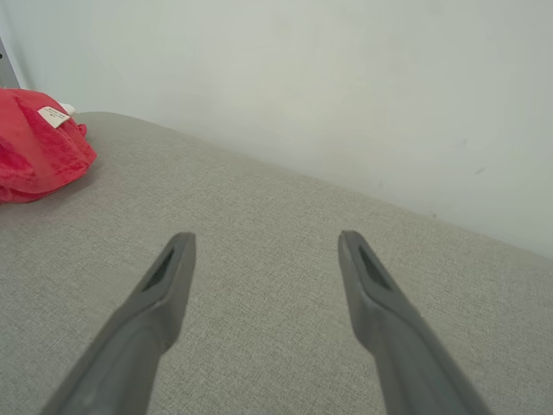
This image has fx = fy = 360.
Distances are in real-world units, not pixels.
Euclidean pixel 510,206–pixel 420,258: 9.0 in
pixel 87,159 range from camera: 15.0 in
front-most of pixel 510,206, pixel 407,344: pixel 407,344
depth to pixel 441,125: 17.9 in
